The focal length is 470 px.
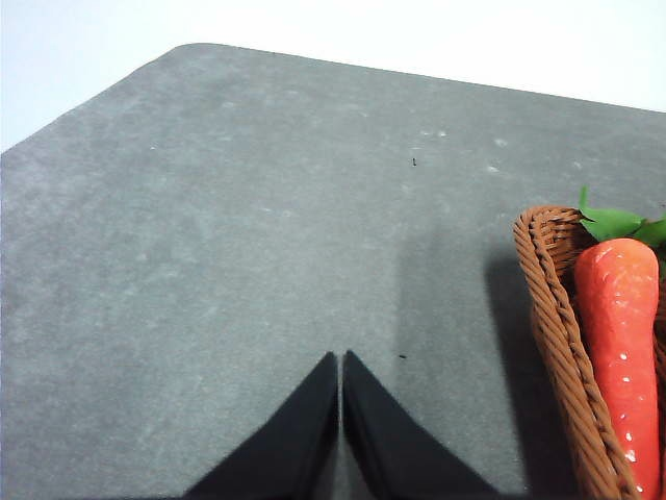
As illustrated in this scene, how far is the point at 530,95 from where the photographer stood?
689mm

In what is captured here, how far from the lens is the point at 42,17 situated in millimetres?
690

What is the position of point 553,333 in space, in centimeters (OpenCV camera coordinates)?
(9.2, 3.8, 21.1)

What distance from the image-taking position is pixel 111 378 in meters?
0.242

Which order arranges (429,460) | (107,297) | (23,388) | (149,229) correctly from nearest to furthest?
(429,460), (23,388), (107,297), (149,229)

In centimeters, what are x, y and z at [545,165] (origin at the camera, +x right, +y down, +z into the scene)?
(21.1, -8.9, 50.2)

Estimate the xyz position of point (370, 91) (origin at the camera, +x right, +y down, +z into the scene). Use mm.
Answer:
(33, -210, 630)

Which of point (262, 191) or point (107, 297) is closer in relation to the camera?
point (107, 297)

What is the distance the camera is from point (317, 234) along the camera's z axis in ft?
1.180

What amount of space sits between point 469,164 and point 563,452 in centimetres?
31.2

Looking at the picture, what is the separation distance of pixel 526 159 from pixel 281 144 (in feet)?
0.850

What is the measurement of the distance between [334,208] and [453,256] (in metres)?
0.104

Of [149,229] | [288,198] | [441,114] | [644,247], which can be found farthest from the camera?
[441,114]

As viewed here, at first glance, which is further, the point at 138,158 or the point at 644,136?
the point at 644,136

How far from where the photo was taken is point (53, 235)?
1.060 ft

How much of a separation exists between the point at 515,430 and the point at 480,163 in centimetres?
30.8

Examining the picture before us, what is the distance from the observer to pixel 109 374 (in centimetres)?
24.4

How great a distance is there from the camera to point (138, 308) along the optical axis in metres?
0.281

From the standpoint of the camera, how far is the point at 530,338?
29.8cm

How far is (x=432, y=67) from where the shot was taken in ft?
2.287

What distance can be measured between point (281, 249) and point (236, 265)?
0.115ft

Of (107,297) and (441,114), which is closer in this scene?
(107,297)

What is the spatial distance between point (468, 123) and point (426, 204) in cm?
21.0
